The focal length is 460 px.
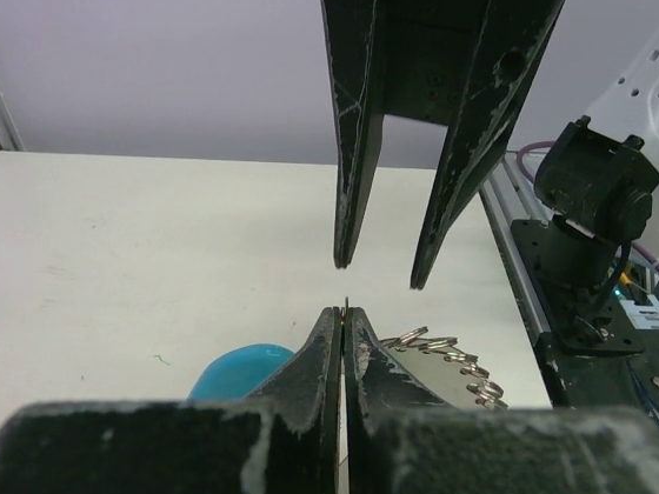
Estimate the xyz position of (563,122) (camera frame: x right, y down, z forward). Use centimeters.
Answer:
(35.0, -18.6, 67.2)

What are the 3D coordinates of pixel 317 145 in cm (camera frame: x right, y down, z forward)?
(-1.9, -15.8, 72.0)

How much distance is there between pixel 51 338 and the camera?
15.44 inches

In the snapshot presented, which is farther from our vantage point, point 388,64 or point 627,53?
point 627,53

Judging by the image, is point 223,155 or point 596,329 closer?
point 596,329

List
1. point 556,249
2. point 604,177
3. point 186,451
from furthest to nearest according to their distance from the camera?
point 556,249 > point 604,177 > point 186,451

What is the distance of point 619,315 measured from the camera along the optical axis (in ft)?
1.303

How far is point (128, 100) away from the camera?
0.699 meters

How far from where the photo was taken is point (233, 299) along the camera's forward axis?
0.432 m

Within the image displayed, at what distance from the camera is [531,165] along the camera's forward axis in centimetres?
67.2

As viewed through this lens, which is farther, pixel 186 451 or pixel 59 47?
pixel 59 47

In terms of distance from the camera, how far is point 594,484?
0.094 feet

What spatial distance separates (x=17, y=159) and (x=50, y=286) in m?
0.325

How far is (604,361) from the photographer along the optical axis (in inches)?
14.41

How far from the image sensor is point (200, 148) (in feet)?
2.416

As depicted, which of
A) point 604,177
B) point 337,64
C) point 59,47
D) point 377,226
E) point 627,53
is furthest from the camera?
point 59,47

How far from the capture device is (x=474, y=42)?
0.144 metres

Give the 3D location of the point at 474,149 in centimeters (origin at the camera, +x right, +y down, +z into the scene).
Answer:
(4.7, -3.1, 14.6)

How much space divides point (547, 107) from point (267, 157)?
1.411 ft

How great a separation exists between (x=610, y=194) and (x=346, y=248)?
27.8 centimetres

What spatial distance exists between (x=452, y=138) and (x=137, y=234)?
446 mm

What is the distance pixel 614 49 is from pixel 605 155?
0.371 metres

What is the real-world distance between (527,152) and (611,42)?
0.582ft
